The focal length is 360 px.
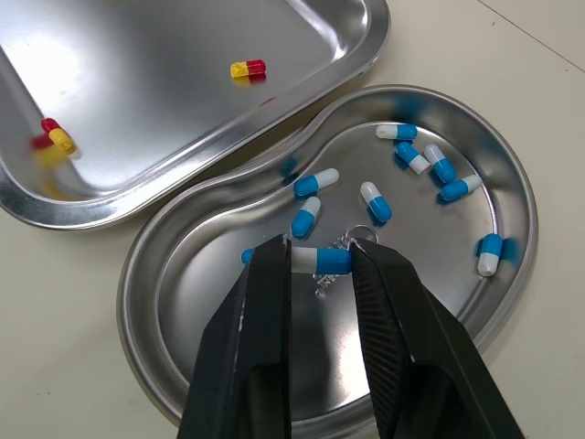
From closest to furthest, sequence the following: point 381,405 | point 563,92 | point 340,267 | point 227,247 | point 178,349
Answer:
point 381,405
point 340,267
point 178,349
point 227,247
point 563,92

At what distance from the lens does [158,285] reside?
0.150 metres

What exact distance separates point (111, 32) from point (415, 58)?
185mm

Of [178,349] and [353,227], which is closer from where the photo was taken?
[178,349]

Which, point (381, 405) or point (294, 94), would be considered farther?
point (294, 94)

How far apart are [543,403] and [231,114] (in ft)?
0.646

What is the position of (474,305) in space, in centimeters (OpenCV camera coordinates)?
(7.6, 3.6, 14.9)

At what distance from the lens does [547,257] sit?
167 mm

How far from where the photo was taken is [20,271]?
16.3 cm

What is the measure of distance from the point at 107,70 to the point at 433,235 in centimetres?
20.2

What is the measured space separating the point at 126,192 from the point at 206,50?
11.0 cm

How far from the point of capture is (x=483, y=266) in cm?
15.2

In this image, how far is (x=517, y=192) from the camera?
156mm

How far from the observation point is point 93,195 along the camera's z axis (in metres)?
0.169

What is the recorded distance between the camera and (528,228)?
0.147 metres

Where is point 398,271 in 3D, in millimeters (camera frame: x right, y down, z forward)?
(23, 11, 77)

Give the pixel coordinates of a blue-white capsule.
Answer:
(322, 261)

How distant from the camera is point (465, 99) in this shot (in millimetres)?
201
